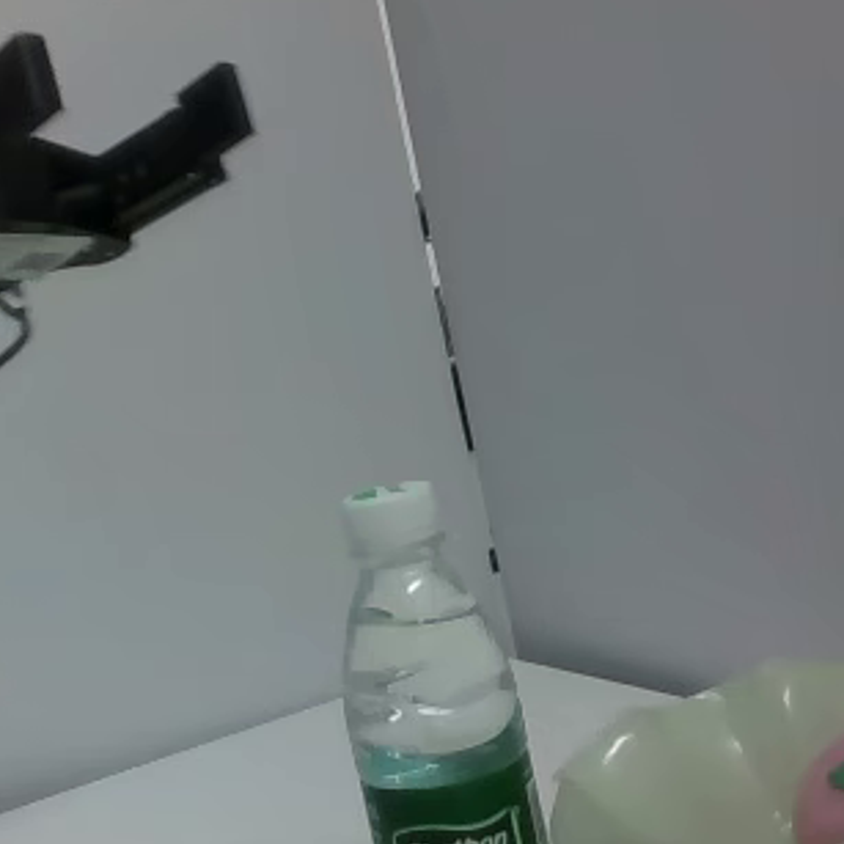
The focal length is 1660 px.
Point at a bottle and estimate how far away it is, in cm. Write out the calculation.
Position in the image: (435, 716)
Edge pixels: (358, 764), (522, 728)
Size in the image = √((522 - 358)² + (764 - 728)²) = 168 px
Actual size ≈ 5.6 cm
Distance = focal length × actual size / size in the image = 1660 × 5.6 / 168 = 55.3 cm
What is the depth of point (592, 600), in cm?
94.3
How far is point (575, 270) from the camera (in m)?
0.866
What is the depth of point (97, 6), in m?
0.919
